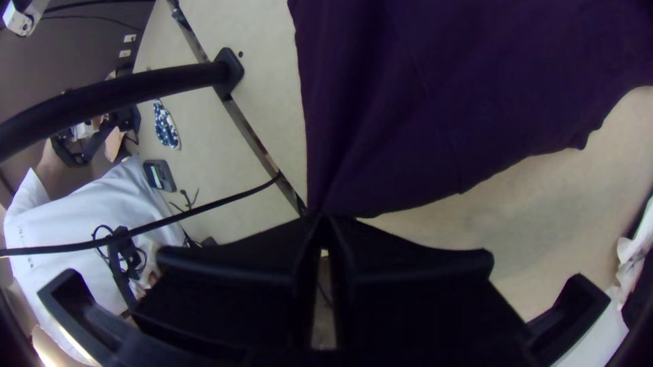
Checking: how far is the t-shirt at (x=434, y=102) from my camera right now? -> Around 16.6 centimetres.
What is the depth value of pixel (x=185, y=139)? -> Roughly 33.6 centimetres.
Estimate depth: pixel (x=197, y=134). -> About 31.5 centimetres from the camera.
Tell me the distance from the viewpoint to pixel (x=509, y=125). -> The depth is 14.3 centimetres.
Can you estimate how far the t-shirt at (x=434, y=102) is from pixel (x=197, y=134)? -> ~31.7 centimetres
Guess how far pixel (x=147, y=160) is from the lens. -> 44.2 centimetres or so.
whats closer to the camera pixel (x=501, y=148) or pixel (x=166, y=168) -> Pixel (x=501, y=148) is nearer.
